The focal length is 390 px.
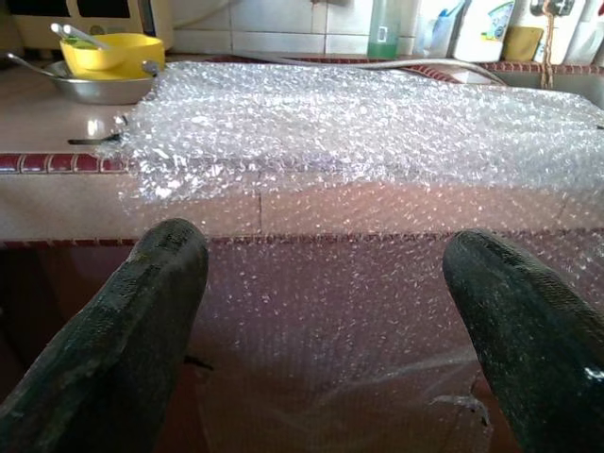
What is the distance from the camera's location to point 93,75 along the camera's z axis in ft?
1.313

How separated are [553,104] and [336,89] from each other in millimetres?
246

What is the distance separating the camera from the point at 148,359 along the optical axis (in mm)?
66

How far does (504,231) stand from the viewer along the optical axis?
0.342m

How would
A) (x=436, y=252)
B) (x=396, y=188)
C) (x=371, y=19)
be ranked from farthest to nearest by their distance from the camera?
(x=371, y=19) → (x=436, y=252) → (x=396, y=188)

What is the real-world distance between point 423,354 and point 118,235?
1.219ft

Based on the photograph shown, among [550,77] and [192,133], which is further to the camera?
[550,77]

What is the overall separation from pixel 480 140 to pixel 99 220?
33.6 centimetres

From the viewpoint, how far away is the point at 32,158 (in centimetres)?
30.2

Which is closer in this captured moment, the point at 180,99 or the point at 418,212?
the point at 418,212

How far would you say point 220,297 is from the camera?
1.296 feet

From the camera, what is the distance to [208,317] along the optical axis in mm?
417

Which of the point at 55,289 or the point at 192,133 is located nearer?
the point at 192,133

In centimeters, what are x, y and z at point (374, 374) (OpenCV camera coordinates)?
(9.5, 19.7, 49.6)

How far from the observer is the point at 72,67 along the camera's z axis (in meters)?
0.404

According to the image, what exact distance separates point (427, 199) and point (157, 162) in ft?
0.717

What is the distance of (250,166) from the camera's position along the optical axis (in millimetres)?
297

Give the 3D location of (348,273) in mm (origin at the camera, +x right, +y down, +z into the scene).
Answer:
(46, 47, 371)

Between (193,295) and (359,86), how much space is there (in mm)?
353

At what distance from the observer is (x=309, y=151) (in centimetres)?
30.4

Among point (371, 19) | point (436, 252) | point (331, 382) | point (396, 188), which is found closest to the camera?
point (396, 188)

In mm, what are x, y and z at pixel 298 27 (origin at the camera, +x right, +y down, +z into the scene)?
(-6, -404, 772)

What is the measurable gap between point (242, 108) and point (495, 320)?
12.31 inches
